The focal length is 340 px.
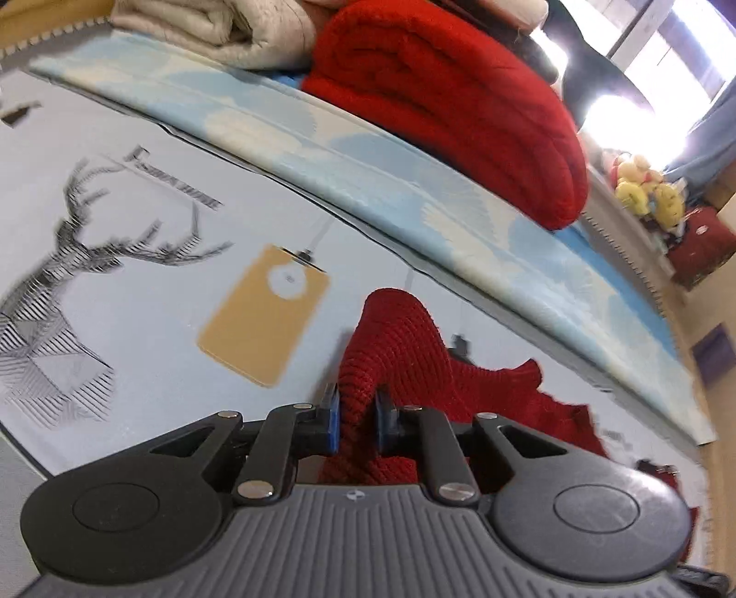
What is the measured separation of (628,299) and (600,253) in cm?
16.2

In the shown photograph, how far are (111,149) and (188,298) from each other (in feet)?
0.72

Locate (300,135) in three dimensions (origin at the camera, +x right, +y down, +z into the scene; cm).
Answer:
(-8.1, -23.8, 42.4)

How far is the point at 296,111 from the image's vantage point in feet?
1.55

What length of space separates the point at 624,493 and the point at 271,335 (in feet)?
0.75

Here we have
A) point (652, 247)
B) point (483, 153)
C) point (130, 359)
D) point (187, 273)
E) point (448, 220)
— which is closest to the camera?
point (130, 359)

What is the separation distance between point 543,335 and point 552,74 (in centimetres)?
52.1

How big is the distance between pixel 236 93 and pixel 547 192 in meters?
0.56

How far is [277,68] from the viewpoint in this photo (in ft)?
1.65

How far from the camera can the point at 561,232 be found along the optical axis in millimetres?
647

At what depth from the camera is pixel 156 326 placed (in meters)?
0.20

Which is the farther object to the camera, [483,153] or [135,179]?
[483,153]

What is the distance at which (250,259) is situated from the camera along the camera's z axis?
27.4 cm

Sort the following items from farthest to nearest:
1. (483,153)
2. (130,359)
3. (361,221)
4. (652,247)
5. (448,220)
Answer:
(652,247), (483,153), (448,220), (361,221), (130,359)

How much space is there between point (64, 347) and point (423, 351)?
227 mm

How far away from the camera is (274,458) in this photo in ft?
0.24

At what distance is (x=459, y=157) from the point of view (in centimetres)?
55.5

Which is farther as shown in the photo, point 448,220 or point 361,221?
point 448,220

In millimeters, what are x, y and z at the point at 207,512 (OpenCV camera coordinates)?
(-28, 37, 51)

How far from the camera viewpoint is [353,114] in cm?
53.4

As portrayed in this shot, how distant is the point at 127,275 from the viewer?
0.21 meters

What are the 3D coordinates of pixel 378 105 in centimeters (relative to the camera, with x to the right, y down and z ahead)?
(3.3, -35.5, 52.1)

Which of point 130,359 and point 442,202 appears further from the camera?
point 442,202
